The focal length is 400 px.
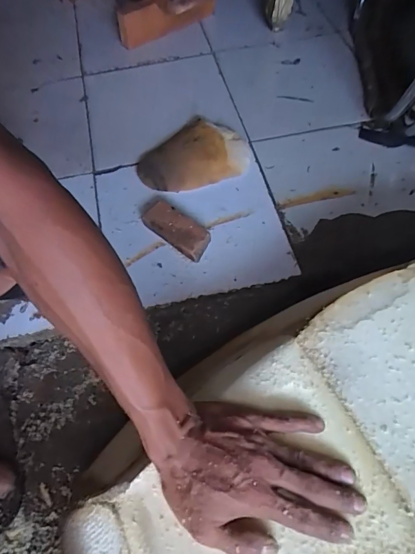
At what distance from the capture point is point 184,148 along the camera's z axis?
2.248 ft

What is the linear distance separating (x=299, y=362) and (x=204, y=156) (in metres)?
0.404

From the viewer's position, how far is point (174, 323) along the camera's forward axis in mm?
594

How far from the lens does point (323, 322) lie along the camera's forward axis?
45.4cm

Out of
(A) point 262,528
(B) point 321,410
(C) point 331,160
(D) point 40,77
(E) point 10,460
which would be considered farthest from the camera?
(D) point 40,77

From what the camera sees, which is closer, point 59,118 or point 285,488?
point 285,488

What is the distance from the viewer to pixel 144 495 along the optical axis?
35.0 cm

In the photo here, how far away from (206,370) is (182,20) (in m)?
0.769

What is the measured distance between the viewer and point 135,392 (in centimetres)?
32.6

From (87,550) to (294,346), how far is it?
276 millimetres

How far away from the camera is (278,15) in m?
0.863

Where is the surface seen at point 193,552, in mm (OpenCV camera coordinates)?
(-12, 224, 335)

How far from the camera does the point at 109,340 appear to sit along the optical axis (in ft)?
1.012

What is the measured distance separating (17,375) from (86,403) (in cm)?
11.9

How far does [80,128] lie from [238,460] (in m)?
0.671

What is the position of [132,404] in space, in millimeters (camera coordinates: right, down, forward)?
(-62, 103, 329)

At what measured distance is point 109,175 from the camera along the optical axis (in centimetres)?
69.8

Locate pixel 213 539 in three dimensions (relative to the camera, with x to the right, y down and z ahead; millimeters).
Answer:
(4, 204, 323)

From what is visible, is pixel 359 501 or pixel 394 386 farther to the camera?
pixel 394 386

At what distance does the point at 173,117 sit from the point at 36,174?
0.636 meters

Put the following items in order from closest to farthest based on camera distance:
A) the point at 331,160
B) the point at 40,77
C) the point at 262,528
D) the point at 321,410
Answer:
the point at 262,528 → the point at 321,410 → the point at 331,160 → the point at 40,77

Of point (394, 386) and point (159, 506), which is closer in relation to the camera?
point (159, 506)

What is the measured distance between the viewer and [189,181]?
0.675 m
